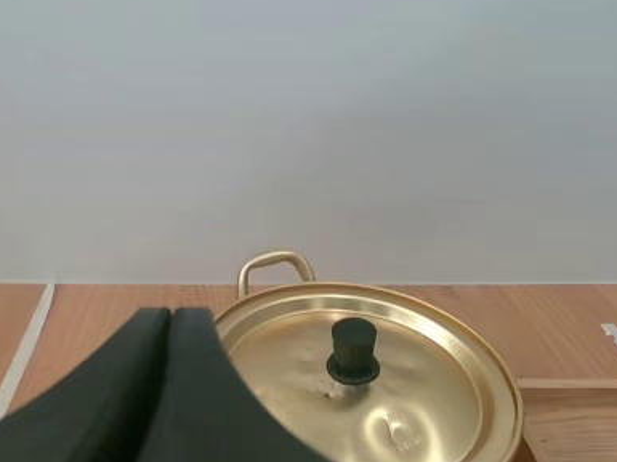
**Question:** Estimate depth: the point at <513, 369>. (Unit: cm) Reply in plain English.
**Answer:** The range from the camera to the point at <513, 369> is 46.7 centimeters.

**Question:** Find the real distance, not the image one, between the point at <96, 15> and the point at <552, 12>. (Unit: cm) Reply in plain English.
**Answer:** The point at <96, 15> and the point at <552, 12> sit about 32.7 centimeters from each other.

**Question:** Does the point at <135, 305> appear closer to the camera than the point at <96, 15> in this picture? Reply YES or NO.
**Answer:** NO

**Question:** Depth estimate for the point at <552, 12>, please. (Unit: cm) Reply in plain English.
**Answer:** The depth of the point at <552, 12> is 45.7 centimeters.

**Question:** I want to know how far the point at <428, 297> is from the camera. (Unit: cm) Reply in plain English.
**Answer:** Along the camera's viewing axis, the point at <428, 297> is 54.3 centimeters out.

**Question:** Estimate the distance that separates the point at <553, 408> and the point at <513, 369>. (Unit: cm) Reply in plain English.
**Answer:** Measured point to point, the point at <553, 408> and the point at <513, 369> are 5.0 centimeters apart.

**Question:** Give me the range from the camera to the point at <202, 42>. (Unit: cm) Reply in plain English.
**Answer:** The point at <202, 42> is at a depth of 43.7 centimeters.

